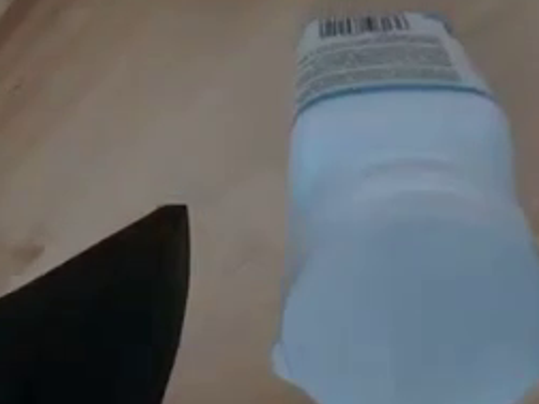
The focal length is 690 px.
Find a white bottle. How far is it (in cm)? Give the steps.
Pixel: (416, 347)
Edges: (289, 213), (530, 234)
Apparent size = sqrt((530 - 289)^2 + (234 - 213)^2) = 242 px
True size ≈ 3.5 cm
Depth = focal length * true size / apparent size = 690 * 3.5 / 242 = 10.0 cm
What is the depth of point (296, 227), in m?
0.10
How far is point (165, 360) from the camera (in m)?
0.10
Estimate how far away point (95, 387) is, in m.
0.07
